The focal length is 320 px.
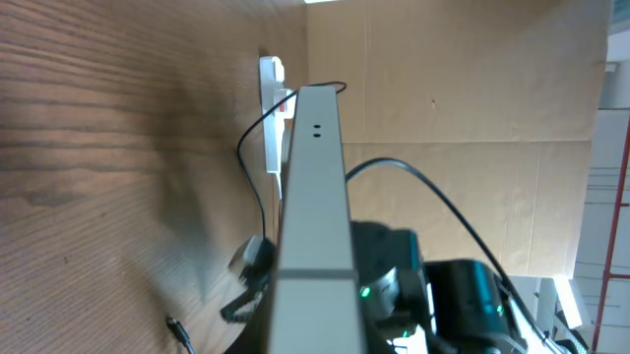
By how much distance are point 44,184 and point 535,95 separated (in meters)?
1.007

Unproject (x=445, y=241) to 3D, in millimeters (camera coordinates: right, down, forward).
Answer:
(391, 195, 978)

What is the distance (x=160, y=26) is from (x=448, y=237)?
929mm

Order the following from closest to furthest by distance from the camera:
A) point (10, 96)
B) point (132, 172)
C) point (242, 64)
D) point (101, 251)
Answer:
1. point (10, 96)
2. point (101, 251)
3. point (132, 172)
4. point (242, 64)

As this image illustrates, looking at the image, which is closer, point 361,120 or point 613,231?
point 361,120

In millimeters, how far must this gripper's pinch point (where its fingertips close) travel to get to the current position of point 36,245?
187

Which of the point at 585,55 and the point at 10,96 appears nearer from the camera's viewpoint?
the point at 10,96

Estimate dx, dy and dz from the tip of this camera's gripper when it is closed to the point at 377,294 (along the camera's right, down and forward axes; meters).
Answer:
(0.044, 0.050, 0.132)

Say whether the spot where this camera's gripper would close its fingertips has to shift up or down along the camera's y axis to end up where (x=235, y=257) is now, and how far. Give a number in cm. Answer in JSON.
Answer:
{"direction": "down", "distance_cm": 3.8}

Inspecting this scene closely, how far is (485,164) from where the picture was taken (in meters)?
0.905

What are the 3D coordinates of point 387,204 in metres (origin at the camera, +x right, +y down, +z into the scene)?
(0.216, 0.081, 0.994)

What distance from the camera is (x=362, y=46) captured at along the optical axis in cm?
90.8

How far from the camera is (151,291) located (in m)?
0.284

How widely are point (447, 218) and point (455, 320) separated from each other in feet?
2.503

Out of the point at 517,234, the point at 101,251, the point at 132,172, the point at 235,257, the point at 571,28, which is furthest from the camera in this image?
the point at 517,234

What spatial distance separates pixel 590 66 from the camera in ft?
2.619

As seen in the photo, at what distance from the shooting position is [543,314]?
3.303m

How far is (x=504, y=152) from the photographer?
88.7 cm

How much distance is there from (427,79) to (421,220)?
0.417 m

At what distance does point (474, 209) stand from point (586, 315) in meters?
2.618

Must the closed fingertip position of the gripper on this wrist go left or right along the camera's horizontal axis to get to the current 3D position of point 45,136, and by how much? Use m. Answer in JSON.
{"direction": "left", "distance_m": 0.162}

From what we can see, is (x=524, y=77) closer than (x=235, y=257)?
No

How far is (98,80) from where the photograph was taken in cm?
22.7

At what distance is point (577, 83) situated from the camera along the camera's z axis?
31.99 inches

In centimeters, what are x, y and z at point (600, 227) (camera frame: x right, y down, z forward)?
(237.4, 41.8, 265.4)

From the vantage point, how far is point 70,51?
205 mm
